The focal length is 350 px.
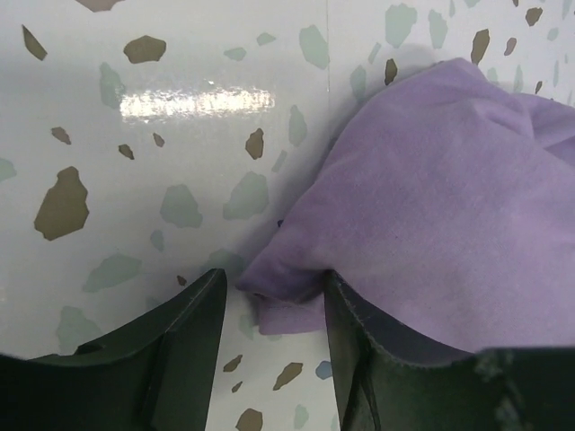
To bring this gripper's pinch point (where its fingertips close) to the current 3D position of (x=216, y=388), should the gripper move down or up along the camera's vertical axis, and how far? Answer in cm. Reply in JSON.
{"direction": "down", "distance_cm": 5.6}

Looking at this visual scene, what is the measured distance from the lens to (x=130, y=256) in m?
0.13

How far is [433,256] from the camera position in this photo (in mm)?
129

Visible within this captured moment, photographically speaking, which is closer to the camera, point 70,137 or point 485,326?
point 70,137

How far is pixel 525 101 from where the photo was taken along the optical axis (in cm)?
19.5

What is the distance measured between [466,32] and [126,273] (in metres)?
0.21

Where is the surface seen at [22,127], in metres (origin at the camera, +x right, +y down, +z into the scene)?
(-0.083, -0.028, 0.106)

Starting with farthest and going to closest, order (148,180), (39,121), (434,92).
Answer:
(434,92), (148,180), (39,121)

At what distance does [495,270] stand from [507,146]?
0.05 m

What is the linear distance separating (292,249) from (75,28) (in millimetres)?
103

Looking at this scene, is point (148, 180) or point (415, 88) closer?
point (148, 180)

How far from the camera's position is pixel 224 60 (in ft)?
0.43

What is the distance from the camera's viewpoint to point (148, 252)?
134 millimetres

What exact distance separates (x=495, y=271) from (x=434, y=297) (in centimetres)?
2.5

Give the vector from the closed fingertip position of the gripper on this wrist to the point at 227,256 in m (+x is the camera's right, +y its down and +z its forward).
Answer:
(-0.020, -0.008, 0.004)

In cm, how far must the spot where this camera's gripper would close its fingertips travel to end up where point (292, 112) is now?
7.1

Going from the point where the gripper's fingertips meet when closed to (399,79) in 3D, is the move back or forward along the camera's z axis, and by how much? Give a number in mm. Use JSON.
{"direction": "forward", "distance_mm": 31}

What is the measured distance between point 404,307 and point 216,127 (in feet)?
0.34

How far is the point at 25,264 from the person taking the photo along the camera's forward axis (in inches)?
4.51

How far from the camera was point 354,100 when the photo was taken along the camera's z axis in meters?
0.17

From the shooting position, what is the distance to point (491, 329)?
0.455ft

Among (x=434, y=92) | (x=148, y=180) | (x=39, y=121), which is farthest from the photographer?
(x=434, y=92)

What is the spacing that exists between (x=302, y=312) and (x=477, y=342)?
0.244 feet

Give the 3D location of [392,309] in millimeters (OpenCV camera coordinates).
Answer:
(39, 36, 138)

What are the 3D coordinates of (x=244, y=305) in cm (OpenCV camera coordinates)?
(-2.2, 4.0, 16.2)

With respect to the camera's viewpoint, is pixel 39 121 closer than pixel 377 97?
Yes

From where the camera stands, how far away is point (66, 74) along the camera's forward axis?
109 mm
